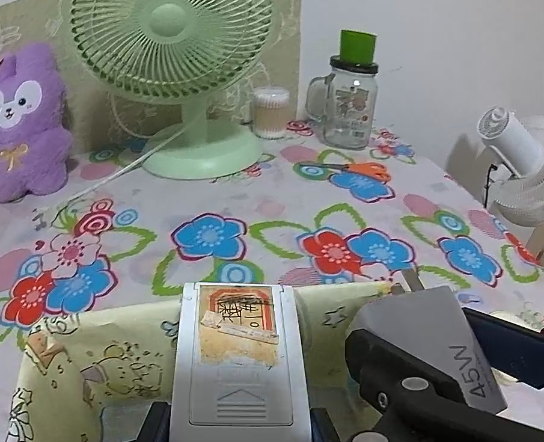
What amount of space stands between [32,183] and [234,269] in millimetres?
327

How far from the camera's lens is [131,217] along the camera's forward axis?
0.405 metres

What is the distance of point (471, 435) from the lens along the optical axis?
0.057 meters

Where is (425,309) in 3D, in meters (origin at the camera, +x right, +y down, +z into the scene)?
(0.059, 0.031, 0.130)

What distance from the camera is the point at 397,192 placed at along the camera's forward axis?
481 millimetres

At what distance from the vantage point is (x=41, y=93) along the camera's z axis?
412 millimetres

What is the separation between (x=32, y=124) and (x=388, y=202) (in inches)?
18.63

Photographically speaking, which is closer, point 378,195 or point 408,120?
point 378,195

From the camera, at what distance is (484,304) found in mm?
320

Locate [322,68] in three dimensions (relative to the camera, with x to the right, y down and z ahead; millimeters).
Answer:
(95, -286, 640)

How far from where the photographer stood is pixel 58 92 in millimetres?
431

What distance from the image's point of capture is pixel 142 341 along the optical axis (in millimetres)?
178

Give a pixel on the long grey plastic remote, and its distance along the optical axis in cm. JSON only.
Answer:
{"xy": [241, 439], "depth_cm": 9.3}

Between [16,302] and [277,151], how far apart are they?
1.331ft

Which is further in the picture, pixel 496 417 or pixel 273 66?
pixel 273 66

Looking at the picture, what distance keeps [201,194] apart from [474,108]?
29.54 inches

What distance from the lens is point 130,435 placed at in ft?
0.630

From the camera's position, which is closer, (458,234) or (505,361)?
(505,361)
